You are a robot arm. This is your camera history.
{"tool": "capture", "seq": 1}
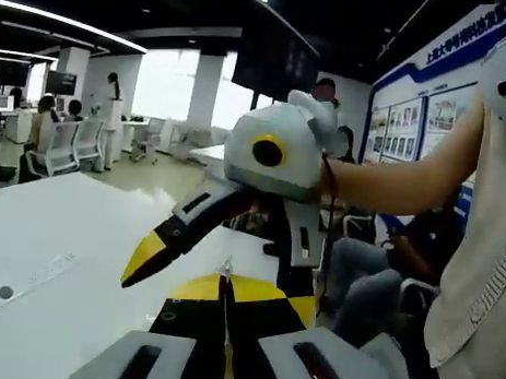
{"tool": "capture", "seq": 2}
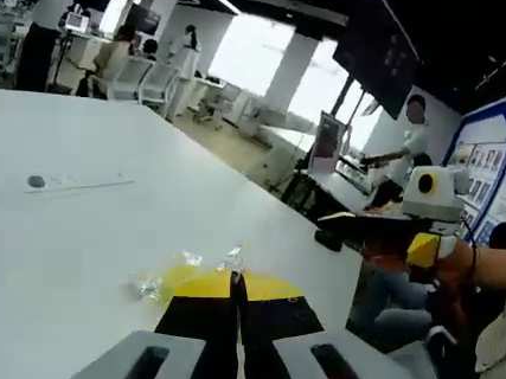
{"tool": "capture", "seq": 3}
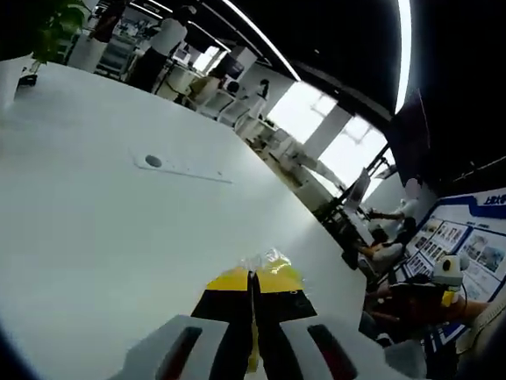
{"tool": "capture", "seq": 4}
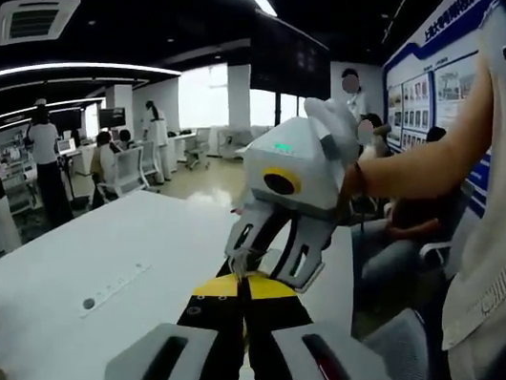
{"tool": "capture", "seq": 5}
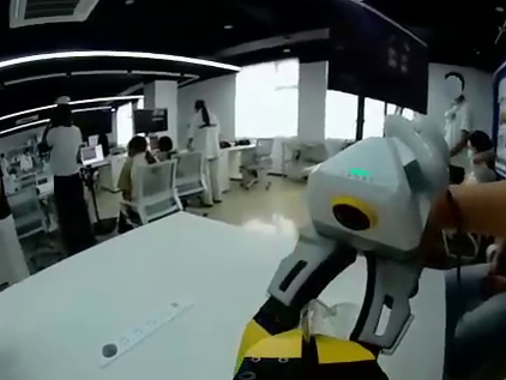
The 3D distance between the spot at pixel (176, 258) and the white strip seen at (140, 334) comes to 1.2 ft.
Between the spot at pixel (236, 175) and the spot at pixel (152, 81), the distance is 12.2 ft.
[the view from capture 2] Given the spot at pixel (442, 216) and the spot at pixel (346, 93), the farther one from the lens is the spot at pixel (346, 93).
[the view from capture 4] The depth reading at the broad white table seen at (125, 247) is 2.0 ft.
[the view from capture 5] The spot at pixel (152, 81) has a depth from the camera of 19.8 ft.
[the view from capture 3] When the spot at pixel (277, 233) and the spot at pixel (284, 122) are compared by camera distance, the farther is the spot at pixel (284, 122).
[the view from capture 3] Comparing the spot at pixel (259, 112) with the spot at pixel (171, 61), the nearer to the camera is the spot at pixel (171, 61).
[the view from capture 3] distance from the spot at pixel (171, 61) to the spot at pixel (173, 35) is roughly 3.5 ft
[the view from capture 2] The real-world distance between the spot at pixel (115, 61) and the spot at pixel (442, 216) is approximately 8.3 ft.
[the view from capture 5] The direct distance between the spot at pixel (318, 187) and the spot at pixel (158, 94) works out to 23.1 ft.
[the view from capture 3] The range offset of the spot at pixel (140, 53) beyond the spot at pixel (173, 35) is 1.1 ft.
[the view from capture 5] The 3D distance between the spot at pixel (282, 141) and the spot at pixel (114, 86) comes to 16.3 ft.
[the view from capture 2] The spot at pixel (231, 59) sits 16.8 ft from the camera.
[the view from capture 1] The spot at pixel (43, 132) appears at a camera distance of 4.9 ft.
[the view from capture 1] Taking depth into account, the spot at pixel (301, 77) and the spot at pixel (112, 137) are 11.0 ft apart.
